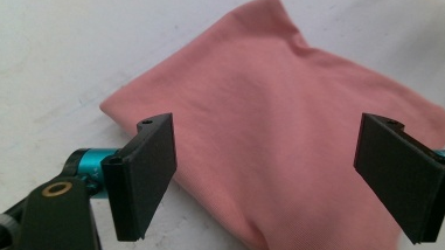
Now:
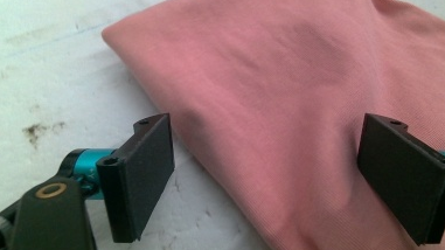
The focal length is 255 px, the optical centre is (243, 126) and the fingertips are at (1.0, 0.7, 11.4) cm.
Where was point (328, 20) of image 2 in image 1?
[255, 69]
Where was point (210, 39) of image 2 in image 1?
[175, 96]
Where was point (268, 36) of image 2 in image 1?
[215, 87]
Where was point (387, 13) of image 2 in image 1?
[302, 56]
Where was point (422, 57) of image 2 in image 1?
[327, 84]
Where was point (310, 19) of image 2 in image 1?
[242, 70]
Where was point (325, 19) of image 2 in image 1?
[252, 69]
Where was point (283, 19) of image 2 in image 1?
[224, 73]
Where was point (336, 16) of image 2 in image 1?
[260, 66]
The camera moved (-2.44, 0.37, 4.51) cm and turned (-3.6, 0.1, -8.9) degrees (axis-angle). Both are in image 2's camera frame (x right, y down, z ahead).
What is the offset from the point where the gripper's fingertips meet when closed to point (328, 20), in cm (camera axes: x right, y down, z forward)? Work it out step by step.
Same point in image 1: (255, 69)
Lens distortion: small
Without the rotation = (255, 69) rotated by (3.6, -0.1, 8.9) degrees = (265, 55)
Shift in x = 265 − 328 = -63 px
Pixels from centre = 265 − 243 = 22 px
Depth = (focal length × move right − pixels from centre × move ahead) ÷ shift = (255 × (-2.44) − 22 × 4.51) ÷ (-63) = (-622.2 − 99.22) ÷ (-63) = -721.42 ÷ (-63) = 11.5 cm
Right of the camera = (x − centre x) × depth ÷ focal length = (328 − 243) × 11.5 ÷ 255 = 3.8 cm
Down from the camera = (y − centre y) × depth ÷ focal length = (20 − 126) × 11.5 ÷ 255 = -4.8 cm
Offset = (right, down, depth) − fingertips = (3.8, -4.8, 11.5) − (1.0, 0.7, 11.4) = (2.8, -5.5, 0.1) cm
Would the fingertips close on that exact spot? no
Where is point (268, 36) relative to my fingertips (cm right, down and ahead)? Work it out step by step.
Same point in image 1: (215, 87)
Lens distortion: small
Without the rotation = (215, 87) rotated by (3.6, -0.1, 8.9) degrees = (222, 67)
Shift in x = 222 − 268 = -46 px
Pixels from centre = 222 − 243 = -21 px
Depth = (focal length × move right − pixels from centre × move ahead) ÷ shift = (255 × (-2.44) − (-21) × 4.51) ÷ (-46) = (-622.2 − (-94.71)) ÷ (-46) = -527.49 ÷ (-46) = 11.5 cm
Right of the camera = (x − centre x) × depth ÷ focal length = (268 − 243) × 11.5 ÷ 255 = 1.1 cm
Down from the camera = (y − centre y) × depth ÷ focal length = (36 − 126) × 11.5 ÷ 255 = -4.1 cm
Offset = (right, down, depth) − fingertips = (1.1, -4.1, 11.5) − (1.0, 0.7, 11.4) = (0.1, -4.8, 0.1) cm
Would the fingertips close on that exact spot? no
